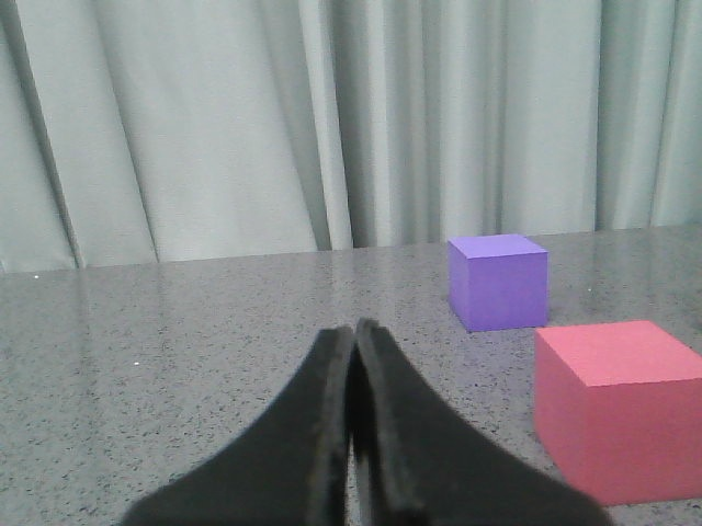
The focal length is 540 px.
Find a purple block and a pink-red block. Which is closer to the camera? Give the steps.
Purple block: pixel (498, 273), depth ≈ 40.4 cm
Pink-red block: pixel (618, 391), depth ≈ 22.2 cm
Depths: 22.2 < 40.4
Answer: pink-red block
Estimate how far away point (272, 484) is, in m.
0.061
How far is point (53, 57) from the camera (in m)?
0.591
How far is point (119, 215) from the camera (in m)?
0.649
